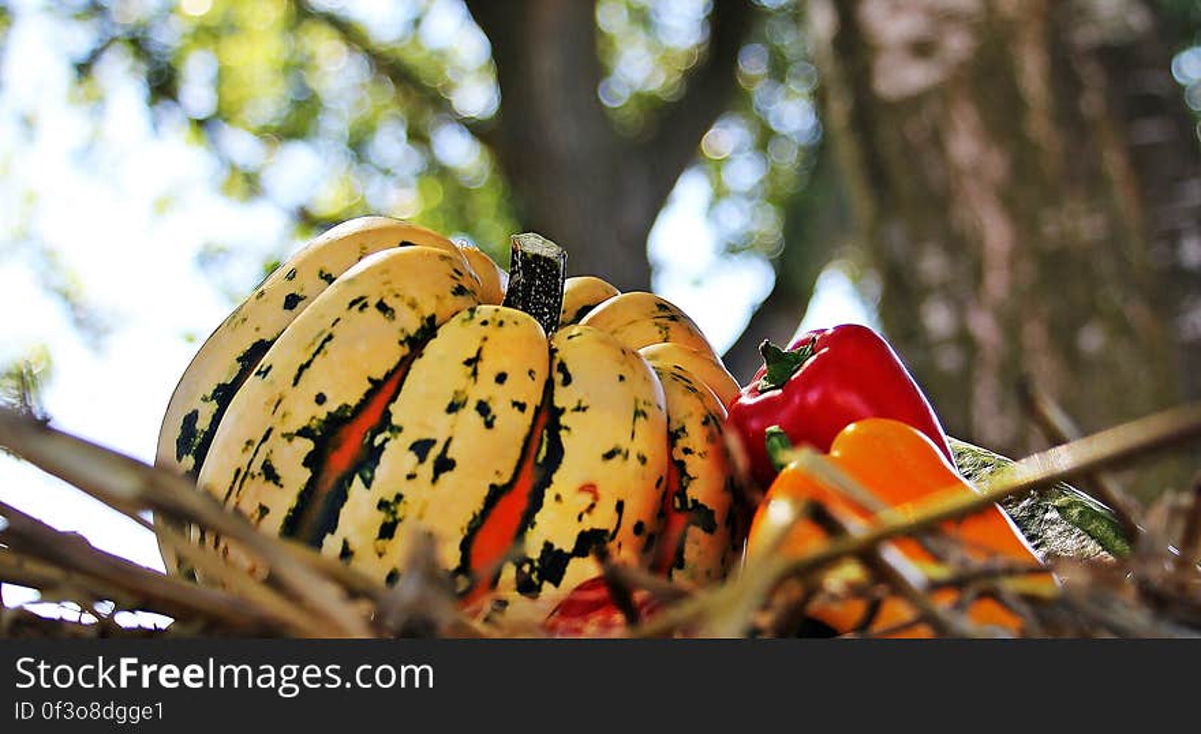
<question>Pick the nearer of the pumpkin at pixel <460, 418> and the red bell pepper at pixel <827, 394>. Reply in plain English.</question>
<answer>The nearer to the camera, of the pumpkin at pixel <460, 418> and the red bell pepper at pixel <827, 394>, is the pumpkin.</answer>
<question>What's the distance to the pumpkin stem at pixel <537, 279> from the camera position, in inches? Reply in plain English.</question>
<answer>The pumpkin stem at pixel <537, 279> lies at roughly 21.4 inches from the camera.</answer>
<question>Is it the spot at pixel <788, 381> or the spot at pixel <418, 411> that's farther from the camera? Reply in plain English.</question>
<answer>Comparing the spot at pixel <418, 411> and the spot at pixel <788, 381>, the more distant object is the spot at pixel <788, 381>.</answer>
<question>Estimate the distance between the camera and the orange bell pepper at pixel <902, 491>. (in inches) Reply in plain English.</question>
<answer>The range from the camera to the orange bell pepper at pixel <902, 491> is 18.3 inches.</answer>
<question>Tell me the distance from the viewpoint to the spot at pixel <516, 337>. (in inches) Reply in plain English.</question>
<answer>Seen from the camera, the spot at pixel <516, 337> lies at a depth of 19.6 inches.</answer>
